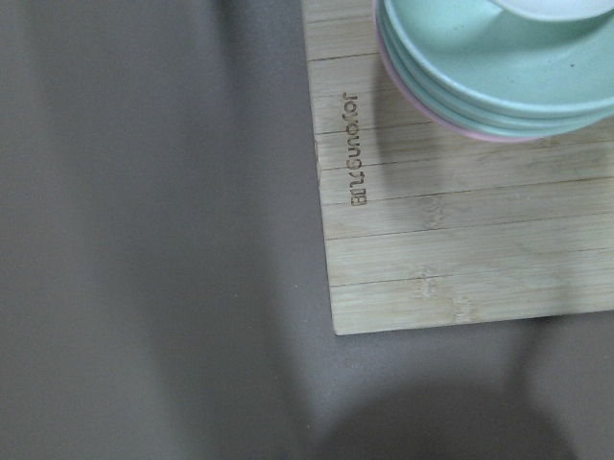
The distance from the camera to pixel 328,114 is 28cm.
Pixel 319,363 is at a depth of 31cm.
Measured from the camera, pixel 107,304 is 31cm away.
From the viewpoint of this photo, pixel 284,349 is 31cm away.
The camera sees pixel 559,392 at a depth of 31cm.
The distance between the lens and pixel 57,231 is 31cm.
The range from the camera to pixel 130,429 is 32cm.
